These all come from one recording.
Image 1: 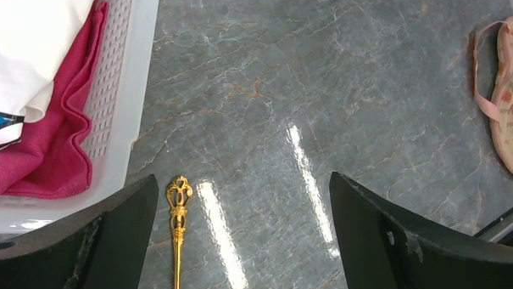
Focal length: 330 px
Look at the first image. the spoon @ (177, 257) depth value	32 cm
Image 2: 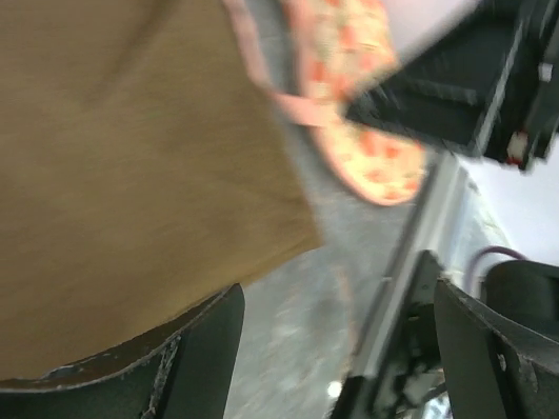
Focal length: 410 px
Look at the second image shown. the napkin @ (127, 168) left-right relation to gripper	left
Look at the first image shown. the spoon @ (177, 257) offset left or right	left by 6 cm
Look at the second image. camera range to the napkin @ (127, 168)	24 cm
